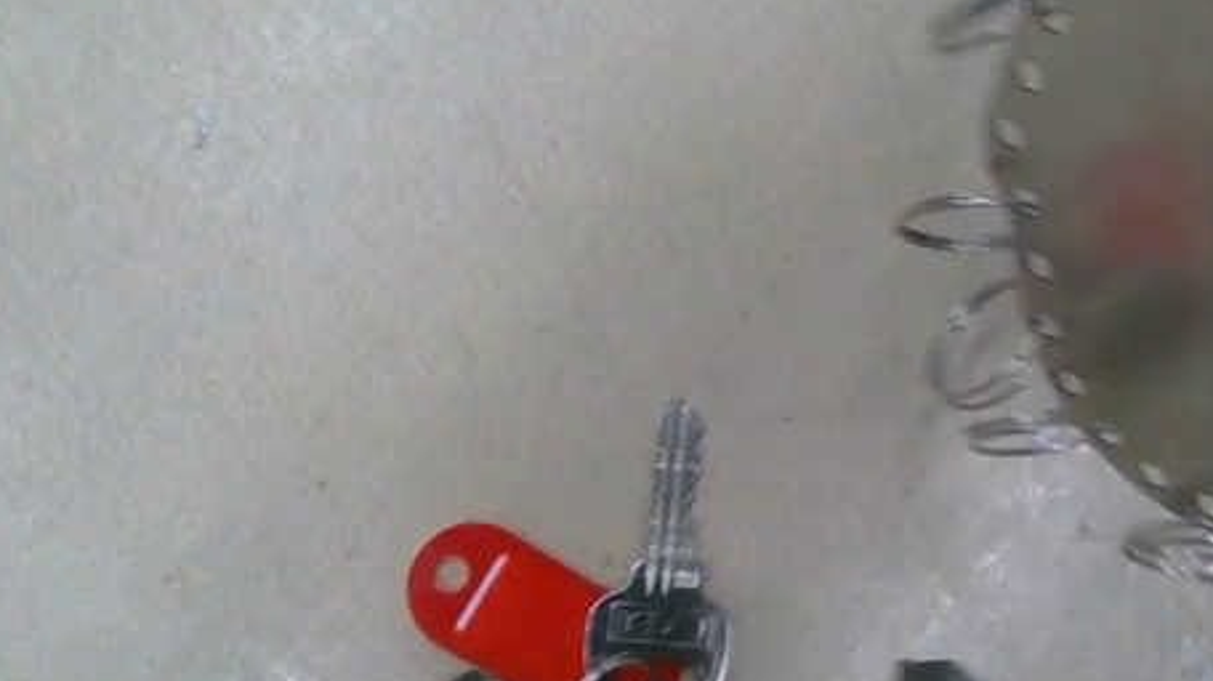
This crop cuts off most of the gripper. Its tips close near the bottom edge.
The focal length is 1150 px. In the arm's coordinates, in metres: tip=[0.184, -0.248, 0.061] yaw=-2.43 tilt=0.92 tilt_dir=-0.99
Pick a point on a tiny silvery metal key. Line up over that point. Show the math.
Tiny silvery metal key: pixel (658, 626)
Spot straight below the gripper: (677, 652)
Error right in the picture: about -0.004 m
Error up in the picture: about 0.005 m
Picture right, in the arm's axes = (cos(yaw), sin(yaw)) = (cos(-2.43), sin(-2.43)) = (-0.757, -0.653)
Picture up, in the arm's axes = (-sin(yaw), cos(yaw)) = (0.653, -0.757)
Move = error right * picture right + error up * picture up = -0.004 * (-0.757, -0.653) + 0.005 * (0.653, -0.757) = (0.006, -0.001) m
New position = tip + move = (0.184, -0.248) + (0.006, -0.001) = (0.190, -0.249) m
Length of the move = sqrt(0.006^2 + (-0.001)^2) = 0.006 m
Lined up before the move (within 0.02 m)? 0.006 < 0.02, so yes
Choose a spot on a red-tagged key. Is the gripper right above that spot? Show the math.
Red-tagged key: pixel (501, 599)
Spot straight below the gripper: (677, 652)
Error right in the picture: about -0.029 m
Error up in the picture: about 0.009 m
Picture right, in the arm's axes = (cos(yaw), sin(yaw)) = (cos(-2.43), sin(-2.43)) = (-0.757, -0.653)
Picture up, in the arm's axes = (-sin(yaw), cos(yaw)) = (0.653, -0.757)
Move = error right * picture right + error up * picture up = -0.029 * (-0.757, -0.653) + 0.009 * (0.653, -0.757) = (0.028, 0.012) m
New position = tip + move = (0.184, -0.248) + (0.028, 0.012) = (0.212, -0.236) m
Length of the move = sqrt(0.028^2 + 0.012^2) = 0.030 m
Lined up (within 0.02 m)? 0.030 >= 0.02, so no
